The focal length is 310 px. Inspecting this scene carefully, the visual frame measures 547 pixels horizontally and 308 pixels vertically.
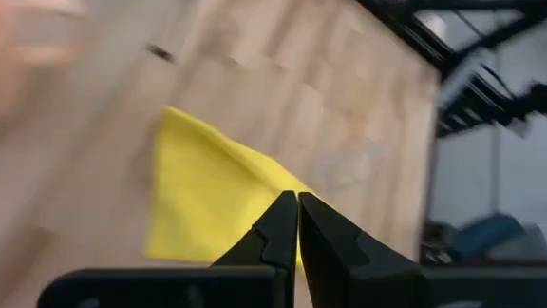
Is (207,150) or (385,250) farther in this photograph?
(207,150)

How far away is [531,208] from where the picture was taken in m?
2.031

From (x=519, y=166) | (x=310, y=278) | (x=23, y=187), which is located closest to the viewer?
(x=310, y=278)

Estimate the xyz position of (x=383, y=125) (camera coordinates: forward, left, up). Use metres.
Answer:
(0.593, -0.210, 0.054)

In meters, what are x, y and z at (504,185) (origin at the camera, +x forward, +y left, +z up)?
(1.956, -1.469, -0.202)

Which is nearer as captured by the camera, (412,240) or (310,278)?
(310,278)

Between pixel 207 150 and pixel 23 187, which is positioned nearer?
pixel 23 187

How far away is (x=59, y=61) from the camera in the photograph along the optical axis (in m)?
0.355

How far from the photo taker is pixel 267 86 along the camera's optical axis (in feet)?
1.613

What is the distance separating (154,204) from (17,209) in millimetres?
130

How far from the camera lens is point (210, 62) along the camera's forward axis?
453mm

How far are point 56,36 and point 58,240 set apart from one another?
0.238 metres

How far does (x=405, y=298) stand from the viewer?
0.039 meters

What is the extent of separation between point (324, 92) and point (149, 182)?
33.0 centimetres

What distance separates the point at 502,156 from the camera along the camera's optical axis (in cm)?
204.4

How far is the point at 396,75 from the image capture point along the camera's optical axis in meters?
0.660

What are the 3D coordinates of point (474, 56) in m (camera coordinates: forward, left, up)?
(0.770, -0.505, 0.245)

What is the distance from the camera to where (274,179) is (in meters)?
0.422

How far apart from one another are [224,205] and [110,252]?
136 mm

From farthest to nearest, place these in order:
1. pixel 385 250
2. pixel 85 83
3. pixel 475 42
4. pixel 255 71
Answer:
pixel 475 42, pixel 255 71, pixel 85 83, pixel 385 250

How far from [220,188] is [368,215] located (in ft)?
0.866

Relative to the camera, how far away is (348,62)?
23.56 inches

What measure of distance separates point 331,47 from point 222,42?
22.5 cm
